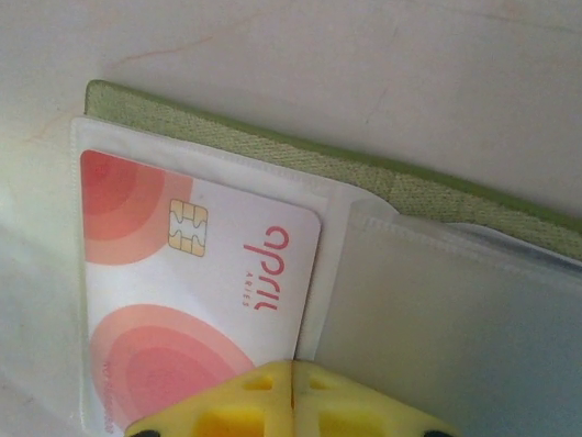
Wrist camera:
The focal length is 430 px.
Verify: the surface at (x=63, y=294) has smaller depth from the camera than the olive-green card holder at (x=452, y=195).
No

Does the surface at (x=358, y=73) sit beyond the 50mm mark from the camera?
Yes

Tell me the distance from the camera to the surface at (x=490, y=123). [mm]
68mm

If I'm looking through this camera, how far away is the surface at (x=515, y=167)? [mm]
68mm

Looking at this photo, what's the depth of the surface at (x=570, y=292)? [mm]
69mm

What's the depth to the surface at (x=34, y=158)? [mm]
122mm

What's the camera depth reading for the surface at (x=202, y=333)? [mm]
104mm

